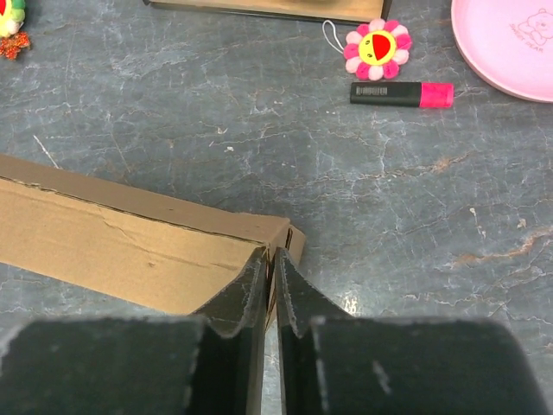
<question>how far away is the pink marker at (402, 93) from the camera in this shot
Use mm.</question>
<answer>~356 mm</answer>
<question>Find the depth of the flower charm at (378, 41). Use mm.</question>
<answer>~365 mm</answer>
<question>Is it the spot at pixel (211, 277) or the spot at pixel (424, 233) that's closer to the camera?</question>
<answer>the spot at pixel (211, 277)</answer>
